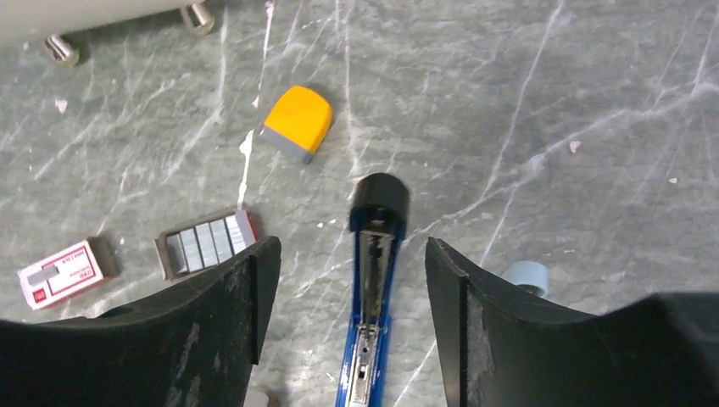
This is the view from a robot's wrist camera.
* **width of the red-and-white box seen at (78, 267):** 38 millimetres
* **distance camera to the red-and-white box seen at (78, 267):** 299 millimetres
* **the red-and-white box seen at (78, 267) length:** 74 millimetres
